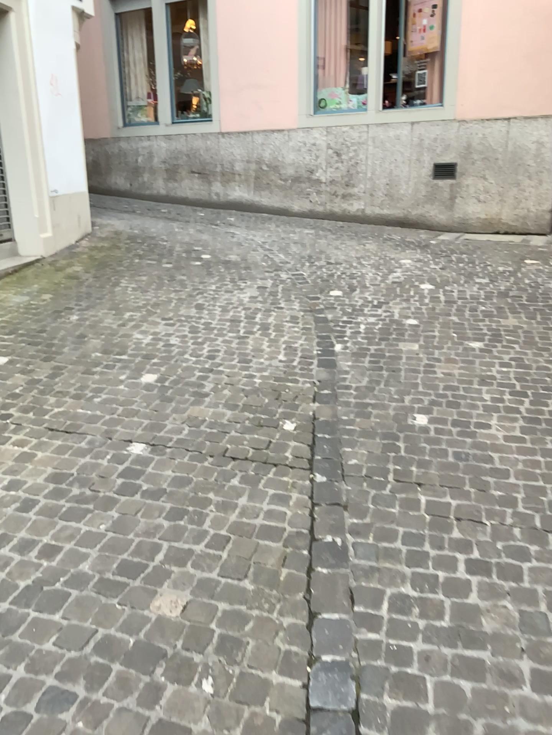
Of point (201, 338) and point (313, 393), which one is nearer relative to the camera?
point (313, 393)

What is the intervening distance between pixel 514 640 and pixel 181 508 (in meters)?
1.25

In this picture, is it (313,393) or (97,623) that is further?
(313,393)

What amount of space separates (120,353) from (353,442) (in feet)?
5.69

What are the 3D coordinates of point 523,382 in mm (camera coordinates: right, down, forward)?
(1384, 125, 3430)

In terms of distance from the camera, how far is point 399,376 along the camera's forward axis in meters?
3.56

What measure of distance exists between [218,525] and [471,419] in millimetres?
1438

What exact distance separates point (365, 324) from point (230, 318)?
0.97 m

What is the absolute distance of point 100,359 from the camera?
3.80m

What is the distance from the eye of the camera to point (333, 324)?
14.3ft

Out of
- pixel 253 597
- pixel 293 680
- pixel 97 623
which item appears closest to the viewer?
pixel 293 680

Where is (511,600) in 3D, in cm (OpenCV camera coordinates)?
(74, 75, 192)

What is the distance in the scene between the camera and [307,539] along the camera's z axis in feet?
7.32

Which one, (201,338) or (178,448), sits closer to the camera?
(178,448)

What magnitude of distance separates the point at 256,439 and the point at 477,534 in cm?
110

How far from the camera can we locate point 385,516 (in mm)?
2338

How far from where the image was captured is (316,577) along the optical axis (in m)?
2.06

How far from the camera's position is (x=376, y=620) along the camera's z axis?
1.87 metres

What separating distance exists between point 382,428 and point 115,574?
1470 mm

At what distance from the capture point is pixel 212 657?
1747mm

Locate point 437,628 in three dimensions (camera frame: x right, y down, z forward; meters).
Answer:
(0.48, 0.80, 1.83)

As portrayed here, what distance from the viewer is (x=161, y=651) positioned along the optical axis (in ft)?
5.77

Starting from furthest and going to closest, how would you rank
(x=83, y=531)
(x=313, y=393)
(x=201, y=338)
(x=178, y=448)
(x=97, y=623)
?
1. (x=201, y=338)
2. (x=313, y=393)
3. (x=178, y=448)
4. (x=83, y=531)
5. (x=97, y=623)
